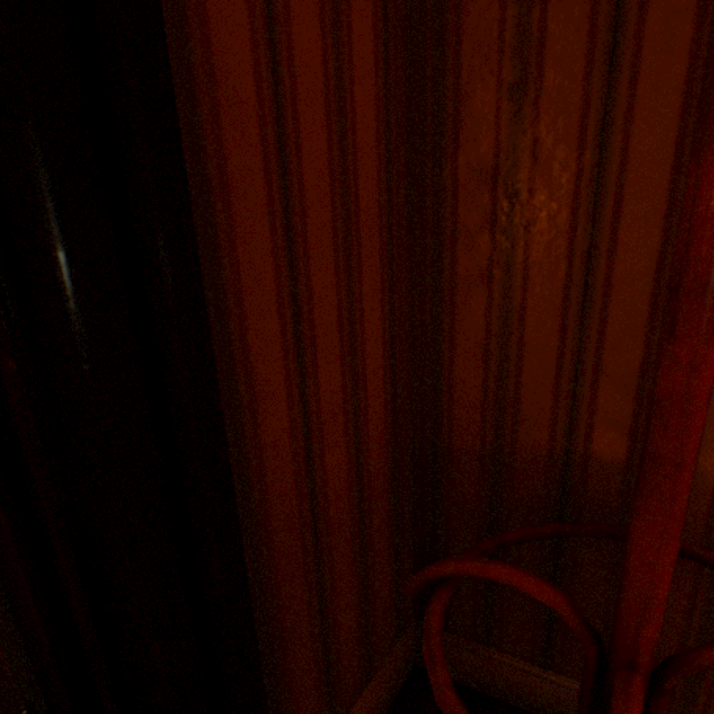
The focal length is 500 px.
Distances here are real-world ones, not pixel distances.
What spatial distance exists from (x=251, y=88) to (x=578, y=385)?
79cm

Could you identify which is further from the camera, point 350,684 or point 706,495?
point 350,684

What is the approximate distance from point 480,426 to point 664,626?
0.61 metres

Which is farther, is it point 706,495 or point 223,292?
point 706,495

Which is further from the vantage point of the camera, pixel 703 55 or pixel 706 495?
pixel 706 495

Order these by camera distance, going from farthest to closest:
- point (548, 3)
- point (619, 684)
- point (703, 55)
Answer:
point (548, 3), point (703, 55), point (619, 684)

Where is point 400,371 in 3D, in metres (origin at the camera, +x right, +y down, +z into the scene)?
(0.11, 0.04, 1.19)

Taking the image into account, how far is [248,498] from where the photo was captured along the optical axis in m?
0.79

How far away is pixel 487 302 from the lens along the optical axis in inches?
43.0

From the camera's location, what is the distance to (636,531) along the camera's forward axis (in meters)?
0.58

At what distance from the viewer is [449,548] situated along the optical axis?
4.24ft

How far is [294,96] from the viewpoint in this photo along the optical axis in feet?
2.64

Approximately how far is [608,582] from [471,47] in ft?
3.80

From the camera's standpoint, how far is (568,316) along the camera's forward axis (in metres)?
1.00

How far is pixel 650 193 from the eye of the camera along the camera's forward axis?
89 centimetres

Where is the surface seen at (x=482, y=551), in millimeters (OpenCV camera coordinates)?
(225, 348, 850)

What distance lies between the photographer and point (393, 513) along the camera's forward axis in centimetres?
123

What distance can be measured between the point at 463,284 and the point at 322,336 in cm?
38

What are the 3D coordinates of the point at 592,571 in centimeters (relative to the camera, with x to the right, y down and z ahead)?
(55, 50, 109)

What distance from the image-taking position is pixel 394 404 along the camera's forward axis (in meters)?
1.18

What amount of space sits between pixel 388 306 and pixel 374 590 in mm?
690

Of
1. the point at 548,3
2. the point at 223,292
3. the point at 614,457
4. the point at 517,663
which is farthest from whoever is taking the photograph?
the point at 517,663

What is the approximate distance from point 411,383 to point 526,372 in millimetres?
288
